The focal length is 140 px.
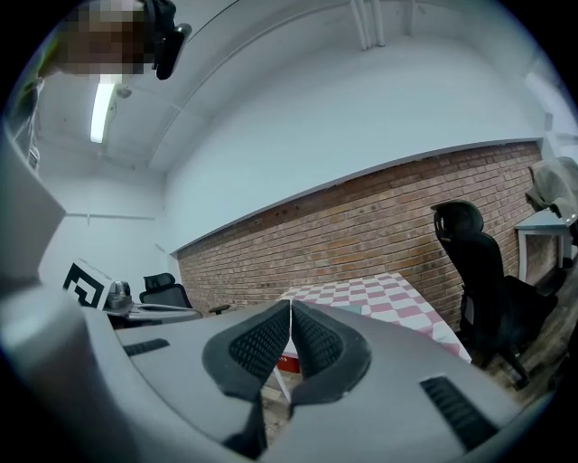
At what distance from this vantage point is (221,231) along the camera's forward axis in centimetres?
148.7

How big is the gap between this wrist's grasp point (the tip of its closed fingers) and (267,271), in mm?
1142

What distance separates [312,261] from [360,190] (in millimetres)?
621

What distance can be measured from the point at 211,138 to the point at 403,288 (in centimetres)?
237.8

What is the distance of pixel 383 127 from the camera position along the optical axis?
0.662 m

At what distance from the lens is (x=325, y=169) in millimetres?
842

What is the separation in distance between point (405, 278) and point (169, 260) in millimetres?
3312

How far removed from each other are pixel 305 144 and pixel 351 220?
0.644m

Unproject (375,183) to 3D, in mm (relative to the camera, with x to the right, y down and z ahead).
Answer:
(581, -335, 818)

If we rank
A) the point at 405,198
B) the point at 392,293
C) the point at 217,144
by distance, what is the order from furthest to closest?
the point at 217,144, the point at 405,198, the point at 392,293

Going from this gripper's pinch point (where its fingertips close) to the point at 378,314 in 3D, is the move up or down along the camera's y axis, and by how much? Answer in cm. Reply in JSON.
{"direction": "down", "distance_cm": 25.1}

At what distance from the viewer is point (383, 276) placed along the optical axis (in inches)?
29.54

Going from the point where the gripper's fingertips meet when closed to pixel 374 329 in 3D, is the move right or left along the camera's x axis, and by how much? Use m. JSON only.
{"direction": "right", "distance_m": 0.052}

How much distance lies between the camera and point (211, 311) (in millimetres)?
1152

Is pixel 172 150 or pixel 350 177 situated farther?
pixel 172 150

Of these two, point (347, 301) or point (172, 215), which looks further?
point (172, 215)

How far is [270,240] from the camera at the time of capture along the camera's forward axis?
1.183m

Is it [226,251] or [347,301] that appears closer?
[347,301]

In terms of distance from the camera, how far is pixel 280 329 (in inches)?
3.45

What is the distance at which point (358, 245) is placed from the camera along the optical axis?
86.8cm

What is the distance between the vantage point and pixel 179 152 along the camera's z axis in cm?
197.1

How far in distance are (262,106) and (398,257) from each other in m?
1.802

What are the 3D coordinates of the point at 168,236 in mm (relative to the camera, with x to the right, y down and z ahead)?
(-2253, 80, 2038)

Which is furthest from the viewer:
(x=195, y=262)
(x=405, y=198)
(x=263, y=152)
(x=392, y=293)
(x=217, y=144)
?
(x=195, y=262)

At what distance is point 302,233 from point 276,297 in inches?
24.43

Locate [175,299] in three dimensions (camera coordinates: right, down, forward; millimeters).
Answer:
(-1220, 721, 1115)

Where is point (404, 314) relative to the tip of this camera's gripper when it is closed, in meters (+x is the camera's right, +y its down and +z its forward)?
(0.399, 0.230, 0.240)
